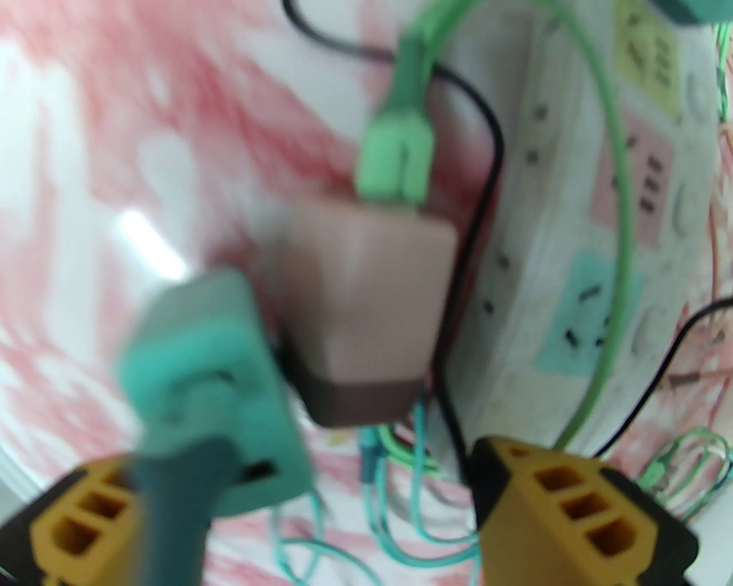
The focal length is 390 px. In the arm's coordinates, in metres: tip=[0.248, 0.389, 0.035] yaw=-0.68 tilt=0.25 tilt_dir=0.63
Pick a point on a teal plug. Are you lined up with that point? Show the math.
Teal plug: pixel (207, 372)
Spot straight below the gripper: (343, 399)
Gap right in the image ~ -0.024 m
Gap up in the image ~ 0.041 m
Image right, in the arm's axes = (cos(yaw), sin(yaw)) = (cos(-0.68), sin(-0.68)) = (0.778, -0.629)
Image up, in the arm's axes = (-sin(yaw), cos(yaw)) = (0.629, 0.778)
Move = gap right * image right + gap up * image up = -0.024 * (0.778, -0.629) + 0.041 * (0.629, 0.778) = (0.007, 0.047) m
New position = tip + move = (0.248, 0.389) + (0.007, 0.047) = (0.255, 0.436) m
Distance to move = sqrt(0.007**2 + 0.047**2) = 0.048 m
Lined up (within 0.02 m)? 0.048 >= 0.02, so no
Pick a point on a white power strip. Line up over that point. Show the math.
White power strip: pixel (550, 241)
Spot straight below the gripper: (343, 399)
Gap right in the image ~ 0.047 m
Gap up in the image ~ 0.058 m
Image right, in the arm's axes = (cos(yaw), sin(yaw)) = (cos(-0.68), sin(-0.68)) = (0.778, -0.629)
Image up, in the arm's axes = (-sin(yaw), cos(yaw)) = (0.629, 0.778)
Move = gap right * image right + gap up * image up = 0.047 * (0.778, -0.629) + 0.058 * (0.629, 0.778) = (0.073, 0.016) m
New position = tip + move = (0.248, 0.389) + (0.073, 0.016) = (0.321, 0.405) m
Distance to move = sqrt(0.073**2 + 0.016**2) = 0.075 m
Lined up already (within 0.02 m)? 0.075 >= 0.02, so no
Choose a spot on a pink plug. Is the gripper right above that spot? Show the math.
Pink plug: pixel (366, 310)
Spot straight below the gripper: (343, 399)
Gap right in the image ~ 0.002 m
Gap up in the image ~ 0.047 m
Image right, in the arm's axes = (cos(yaw), sin(yaw)) = (cos(-0.68), sin(-0.68)) = (0.778, -0.629)
Image up, in the arm's axes = (-sin(yaw), cos(yaw)) = (0.629, 0.778)
Move = gap right * image right + gap up * image up = 0.002 * (0.778, -0.629) + 0.047 * (0.629, 0.778) = (0.031, 0.035) m
New position = tip + move = (0.248, 0.389) + (0.031, 0.035) = (0.279, 0.424) m
Distance to move = sqrt(0.031**2 + 0.035**2) = 0.047 m
Lined up (within 0.02 m)? 0.047 >= 0.02, so no
